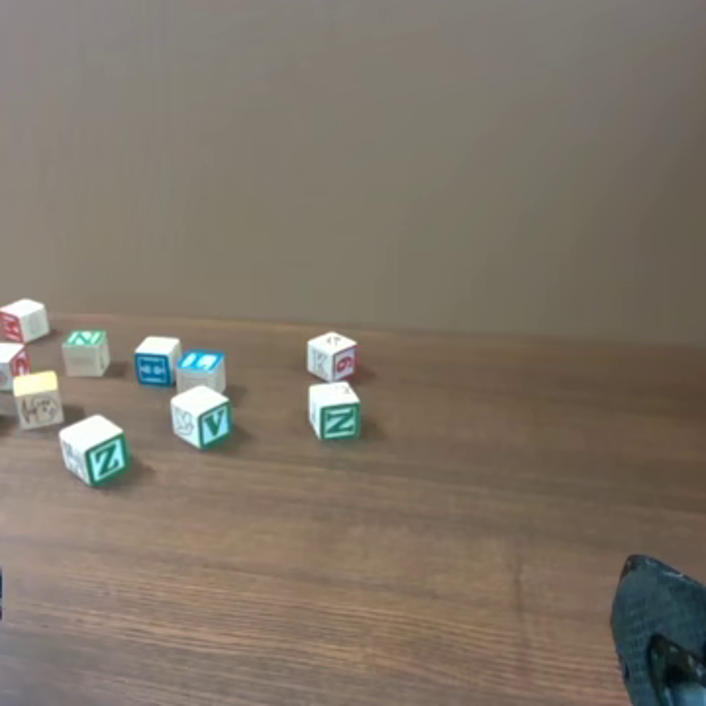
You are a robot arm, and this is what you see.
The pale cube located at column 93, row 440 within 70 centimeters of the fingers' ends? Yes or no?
Yes.
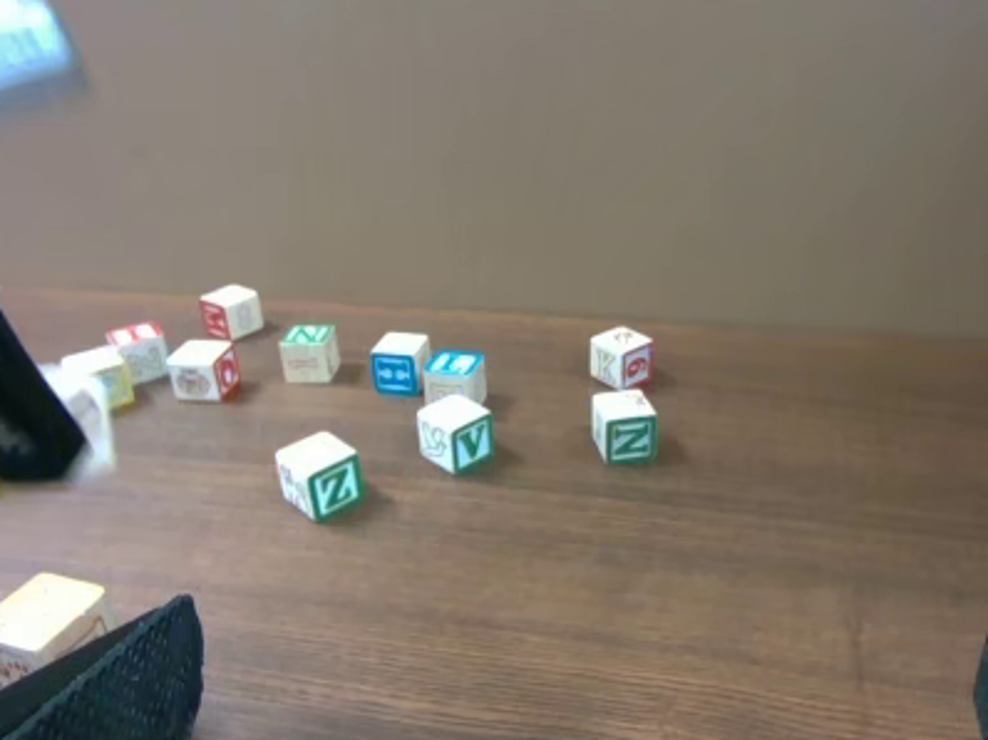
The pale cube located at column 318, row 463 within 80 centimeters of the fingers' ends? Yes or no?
Yes.
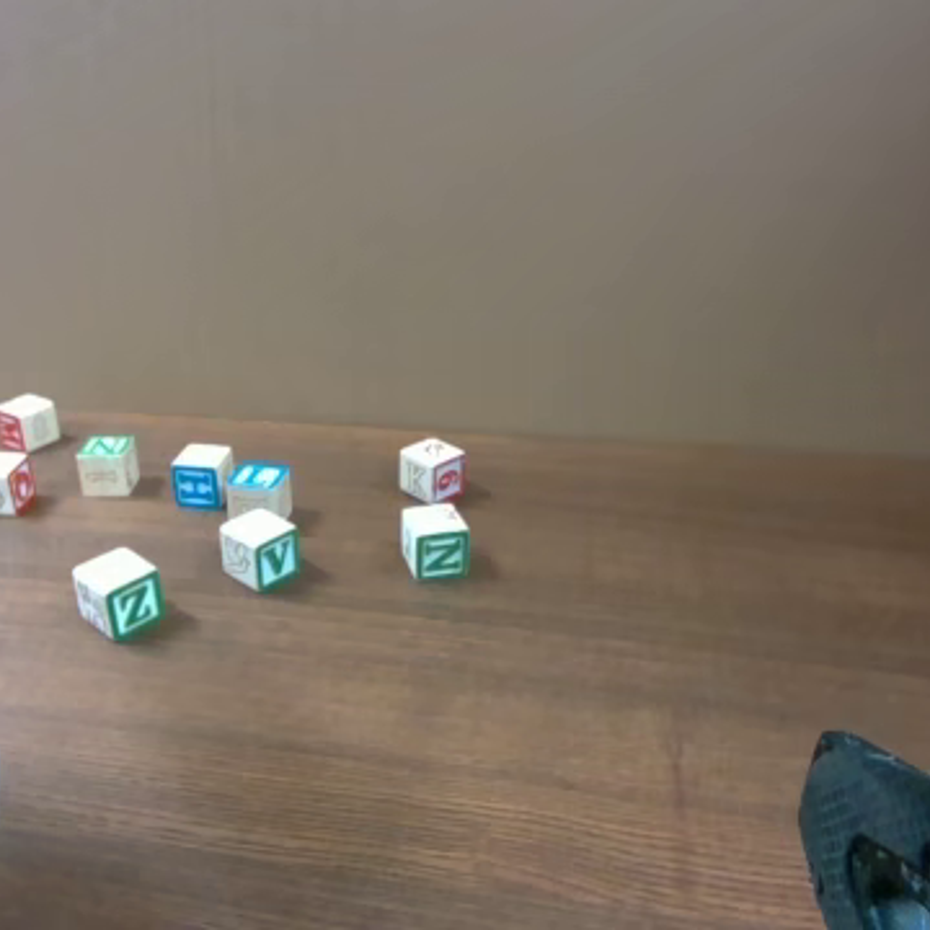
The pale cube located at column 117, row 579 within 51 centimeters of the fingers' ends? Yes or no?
Yes.
